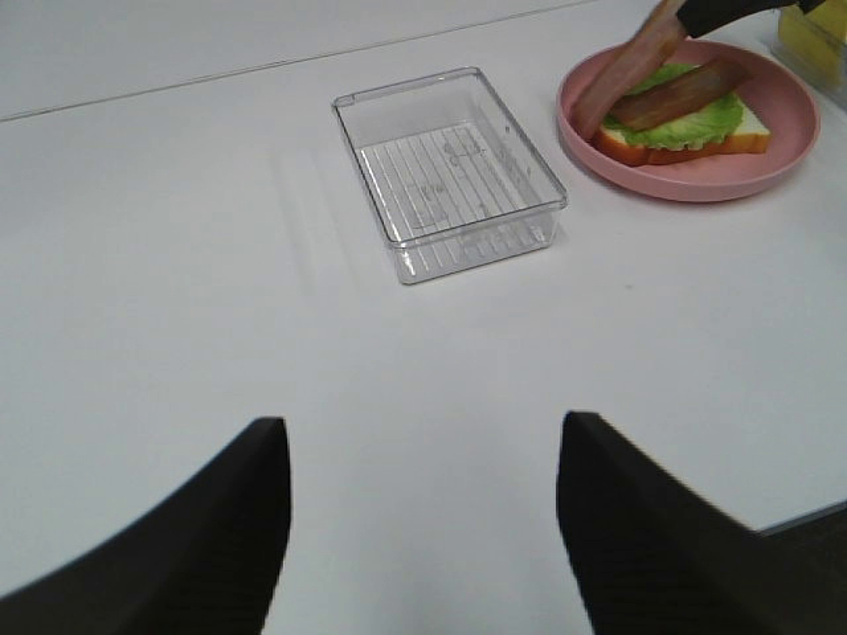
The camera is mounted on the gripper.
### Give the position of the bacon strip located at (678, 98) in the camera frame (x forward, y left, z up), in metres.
[0.550, -0.215, 0.159]

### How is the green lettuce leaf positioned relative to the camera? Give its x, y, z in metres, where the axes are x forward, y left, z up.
[0.540, -0.242, 0.138]

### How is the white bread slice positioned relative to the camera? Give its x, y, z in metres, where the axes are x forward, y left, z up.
[0.535, -0.268, 0.122]

